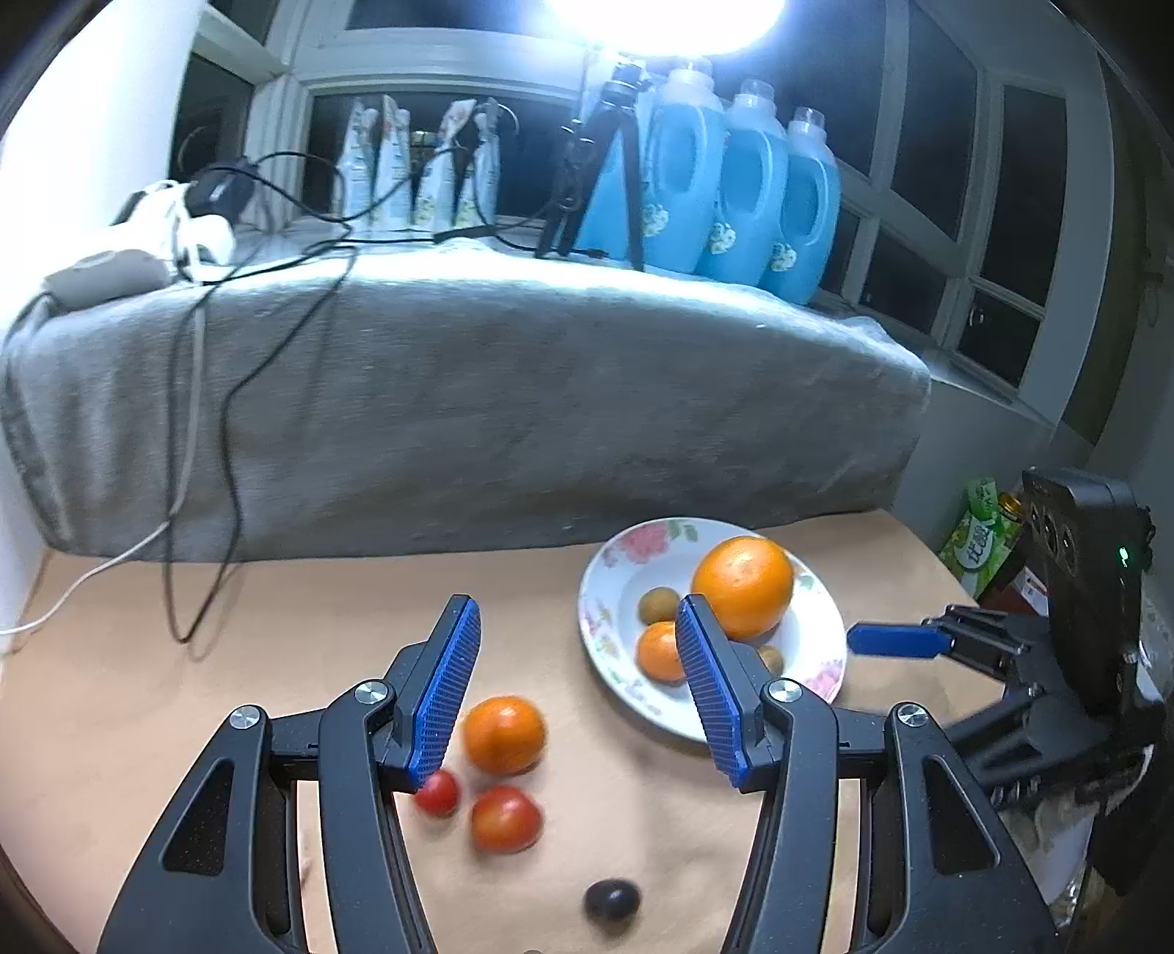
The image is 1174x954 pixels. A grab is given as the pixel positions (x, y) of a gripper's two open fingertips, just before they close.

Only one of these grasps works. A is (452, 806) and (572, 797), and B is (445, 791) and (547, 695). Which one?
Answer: B

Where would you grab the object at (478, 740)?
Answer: [[446, 748], [558, 740]]

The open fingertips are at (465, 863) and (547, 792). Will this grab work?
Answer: Yes

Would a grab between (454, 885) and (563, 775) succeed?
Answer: Yes

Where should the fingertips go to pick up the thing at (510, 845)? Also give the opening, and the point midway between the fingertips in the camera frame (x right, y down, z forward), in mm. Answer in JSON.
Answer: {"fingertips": [[470, 857], [536, 793]], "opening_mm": 47, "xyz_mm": [-34, 155, 163]}

